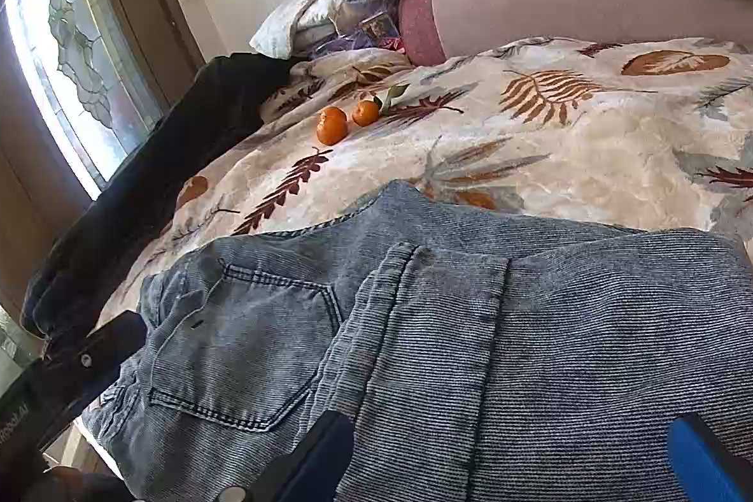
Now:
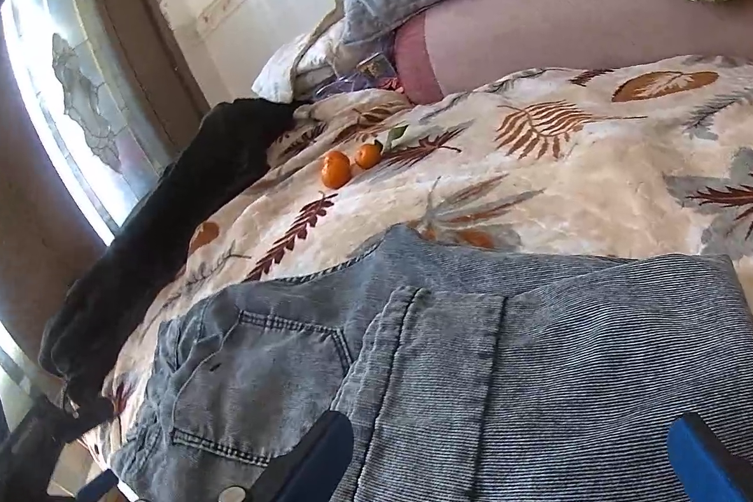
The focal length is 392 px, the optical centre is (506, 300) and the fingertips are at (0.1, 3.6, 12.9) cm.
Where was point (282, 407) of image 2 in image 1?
[266, 367]
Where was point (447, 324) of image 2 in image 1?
[447, 284]
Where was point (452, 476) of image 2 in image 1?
[449, 446]
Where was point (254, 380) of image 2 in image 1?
[238, 337]
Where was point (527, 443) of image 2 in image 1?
[531, 413]
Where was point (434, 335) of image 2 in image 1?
[433, 295]
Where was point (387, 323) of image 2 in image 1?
[383, 281]
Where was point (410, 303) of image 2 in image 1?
[409, 260]
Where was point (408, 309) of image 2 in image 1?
[406, 267]
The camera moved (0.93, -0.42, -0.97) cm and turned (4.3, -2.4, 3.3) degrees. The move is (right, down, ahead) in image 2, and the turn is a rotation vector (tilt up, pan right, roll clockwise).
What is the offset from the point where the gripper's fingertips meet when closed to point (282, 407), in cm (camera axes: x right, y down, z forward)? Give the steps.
In image 1: (266, 367)
Lens distortion: too large to triangulate
Estimated depth ≈ 19.4 cm
Right of the camera ≈ -13.0 cm
Down from the camera ≈ 6.2 cm
From the fingertips = (right, down, depth) − fingertips = (-13.0, 6.2, 19.4) − (0.1, 3.6, 12.9) = (-13.1, 2.6, 6.5) cm
Between the fingers? no
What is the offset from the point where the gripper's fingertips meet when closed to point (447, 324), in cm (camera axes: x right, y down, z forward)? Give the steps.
In image 1: (447, 284)
Lens distortion: small
Without the rotation = (447, 284) rotated by (-4.3, 2.4, -3.3) degrees = (464, 316)
Disparity in x = 464 − 447 = 17 px
Pixels from centre = 464 − 506 = -42 px
Depth = (focal length × move right − pixels from centre × move ahead) / disparity = (392 × 0.93 − (-42) × (-0.97)) / 17 = (364.56 − 40.74) / 17 = 323.82 / 17 = 19.0 cm
Right of the camera = (x − centre x) × depth / focal length = (447 − 506) × 19.0 / 392 = -2.9 cm
Down from the camera = (y − centre y) × depth / focal length = (324 − 300) × 19.0 / 392 = 1.2 cm
From the fingertips = (right, down, depth) − fingertips = (-2.9, 1.2, 19.0) − (0.1, 3.6, 12.9) = (-3.0, -2.4, 6.1) cm
Between the fingers? no
